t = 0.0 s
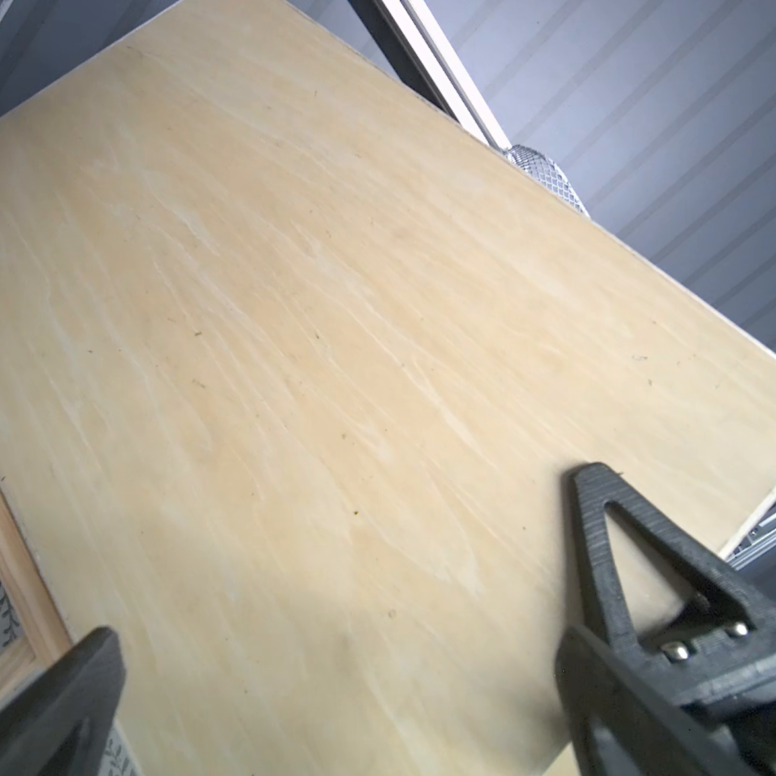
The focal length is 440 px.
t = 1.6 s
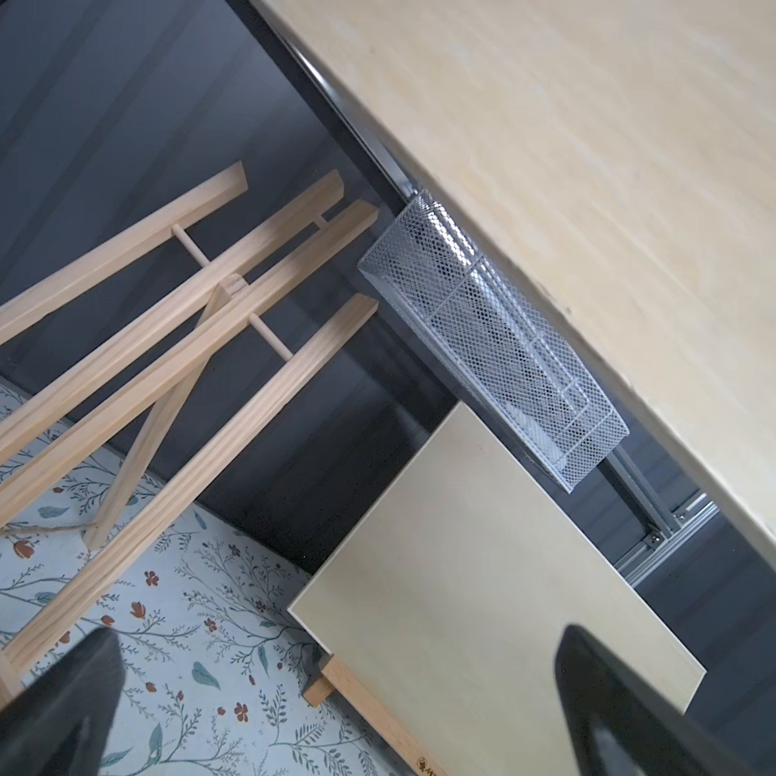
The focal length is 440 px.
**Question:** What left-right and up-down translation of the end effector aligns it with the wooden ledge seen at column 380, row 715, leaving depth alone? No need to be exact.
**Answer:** Right: 5 cm; down: 39 cm

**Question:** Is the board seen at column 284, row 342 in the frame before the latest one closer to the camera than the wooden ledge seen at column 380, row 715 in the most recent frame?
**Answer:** Yes

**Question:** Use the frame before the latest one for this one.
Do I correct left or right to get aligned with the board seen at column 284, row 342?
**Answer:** Left

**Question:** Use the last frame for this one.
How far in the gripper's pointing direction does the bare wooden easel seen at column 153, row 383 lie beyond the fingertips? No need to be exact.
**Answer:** 18 cm

